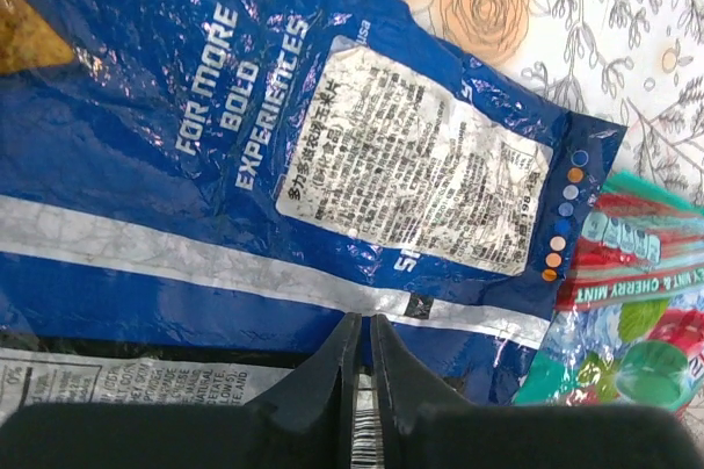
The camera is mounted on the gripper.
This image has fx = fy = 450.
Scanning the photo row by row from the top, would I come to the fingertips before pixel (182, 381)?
Yes.
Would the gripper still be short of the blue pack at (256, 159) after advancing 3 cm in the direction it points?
No
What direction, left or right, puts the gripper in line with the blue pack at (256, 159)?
In the photo, the blue pack at (256, 159) is found to the left of the gripper.
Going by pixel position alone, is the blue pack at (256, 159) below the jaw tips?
No.
